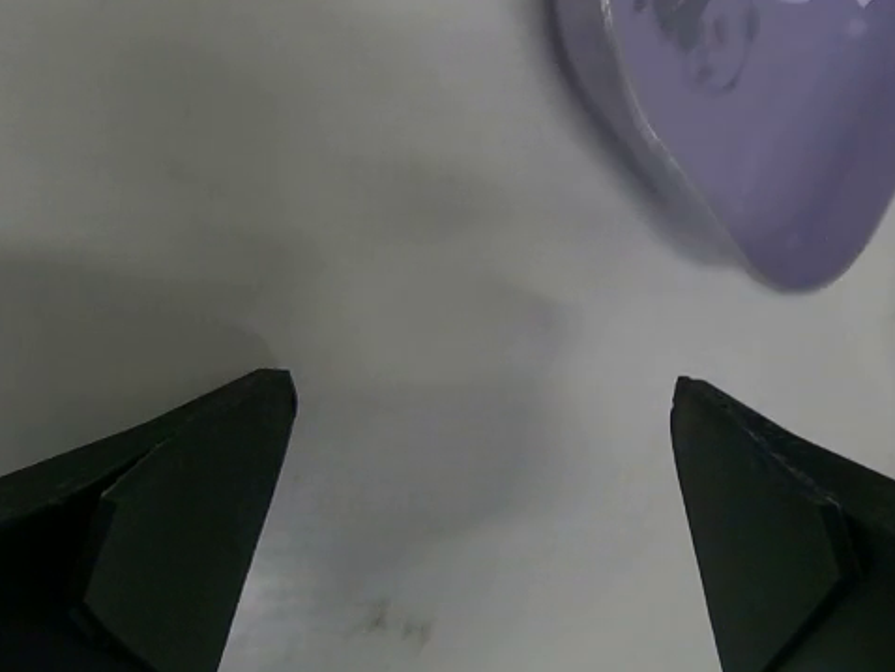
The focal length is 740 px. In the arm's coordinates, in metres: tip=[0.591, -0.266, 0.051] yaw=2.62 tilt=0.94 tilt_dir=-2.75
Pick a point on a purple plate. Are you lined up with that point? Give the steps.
Purple plate: at (762, 8)
Where the gripper would land if it went straight down: (394, 363)
Error right in the picture ≈ 0.128 m
Error up in the picture ≈ 0.094 m
Picture right, in the arm's axes = (cos(yaw), sin(yaw)) = (cos(2.62), sin(2.62)) = (-0.867, 0.498)
Picture up, in the arm's axes = (-sin(yaw), cos(yaw)) = (-0.498, -0.867)
Move = error right × picture right + error up × picture up = 0.128 × (-0.867, 0.498) + 0.094 × (-0.498, -0.867) = (-0.158, -0.018) m
Goal = tip + move = (0.591, -0.266) + (-0.158, -0.018) = (0.433, -0.284) m
Length of the move = √((-0.158)² + (-0.018)²) = 0.159 m
Lined up (within 0.02 m)? 0.159 ≥ 0.02, so no
